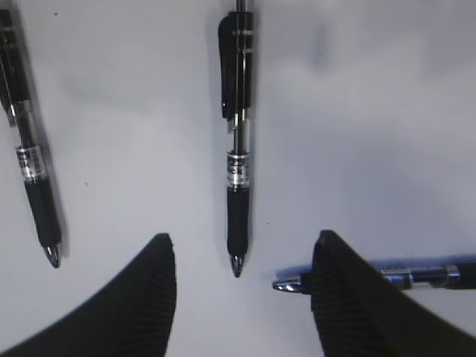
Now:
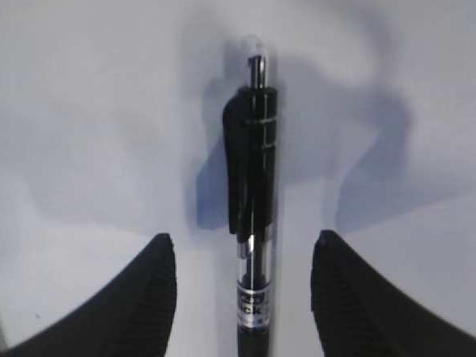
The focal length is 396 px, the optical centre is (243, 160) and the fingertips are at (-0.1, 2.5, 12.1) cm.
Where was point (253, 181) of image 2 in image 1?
[237, 73]
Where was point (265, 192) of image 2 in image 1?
[246, 82]
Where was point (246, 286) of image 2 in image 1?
[232, 153]
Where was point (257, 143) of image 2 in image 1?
[240, 47]
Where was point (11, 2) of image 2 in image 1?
out of view
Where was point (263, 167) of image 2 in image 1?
[243, 65]
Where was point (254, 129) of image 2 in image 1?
[238, 38]
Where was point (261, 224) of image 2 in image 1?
[242, 105]
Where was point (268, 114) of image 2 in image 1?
[247, 27]
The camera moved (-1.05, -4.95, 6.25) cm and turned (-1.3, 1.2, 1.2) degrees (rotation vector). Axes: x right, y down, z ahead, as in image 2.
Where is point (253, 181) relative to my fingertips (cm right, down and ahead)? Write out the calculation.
Same point in image 1: (237, 73)
Lens distortion: small
Corrected for the turn = (237, 73) rotated by (1.3, -1.2, -1.2) degrees = (227, 64)
Parallax in y = 64 - 181 = -117 px
Pixels from centre = 64 - 160 = -96 px
Depth = (focal length × move down - pixels from centre × move ahead) / parallax = (396 × (-4.95) - (-96) × 6.25) / (-117) = (-1960.2 - (-600)) / (-117) = -1360.2 / (-117) = 11.6 cm
Right of the camera = (x - centre x) × depth / focal length = (253 - 243) × 11.6 / 396 = 0.3 cm
Down from the camera = (y - centre y) × depth / focal length = (181 - 160) × 11.6 / 396 = 0.6 cm
Offset = (right, down, depth) - fingertips = (0.3, 0.6, 11.6) - (-0.1, 2.5, 12.1) = (0.4, -1.9, -0.5) cm
Between the fingers? no
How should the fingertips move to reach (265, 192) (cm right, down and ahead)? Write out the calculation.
Same point in image 1: (246, 82)
Lens distortion: small
Corrected for the turn = (246, 82) rotated by (1.3, -1.2, -1.2) degrees = (236, 73)
Parallax in y = 73 - 192 = -119 px
Pixels from centre = 73 - 160 = -87 px
Depth = (focal length × move down - pixels from centre × move ahead) / parallax = (396 × (-4.95) - (-87) × 6.25) / (-119) = (-1960.2 - (-543.75)) / (-119) = -1416.45 / (-119) = 11.9 cm
Right of the camera = (x - centre x) × depth / focal length = (265 - 243) × 11.9 / 396 = 0.7 cm
Down from the camera = (y - centre y) × depth / focal length = (192 - 160) × 11.9 / 396 = 1.0 cm
Offset = (right, down, depth) - fingertips = (0.7, 1.0, 11.9) - (-0.1, 2.5, 12.1) = (0.8, -1.5, -0.2) cm
Between the fingers? maybe
